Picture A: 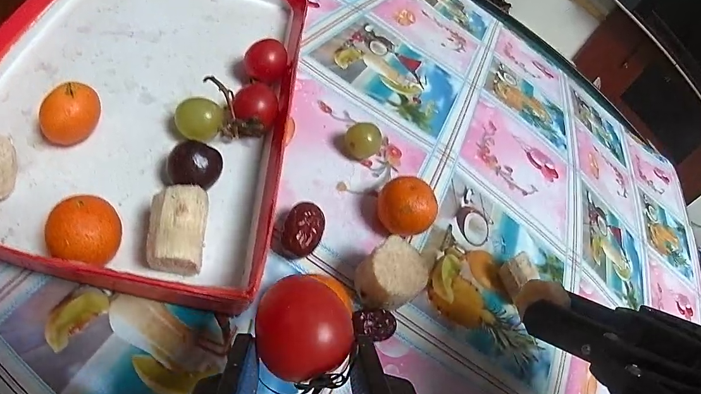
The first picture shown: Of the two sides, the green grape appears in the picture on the left.
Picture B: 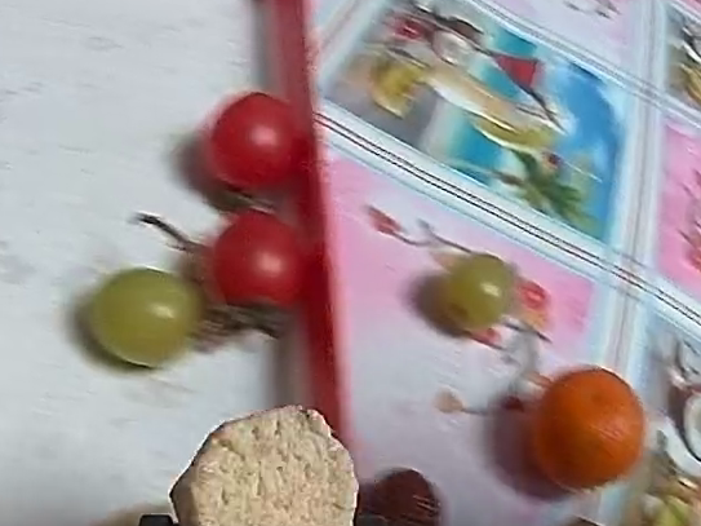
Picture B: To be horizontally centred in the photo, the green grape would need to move right.
